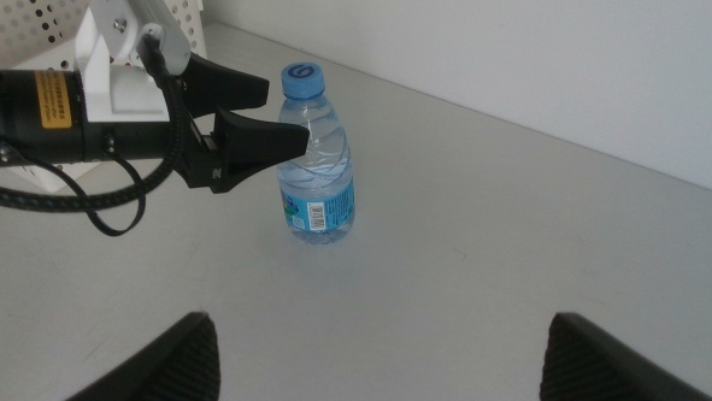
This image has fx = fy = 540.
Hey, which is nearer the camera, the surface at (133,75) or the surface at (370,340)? the surface at (133,75)
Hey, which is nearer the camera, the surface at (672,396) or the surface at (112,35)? the surface at (672,396)
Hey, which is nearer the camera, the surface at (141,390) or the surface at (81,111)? the surface at (141,390)
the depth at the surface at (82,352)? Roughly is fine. ~41 cm
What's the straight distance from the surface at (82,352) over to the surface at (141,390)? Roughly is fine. ~39 cm
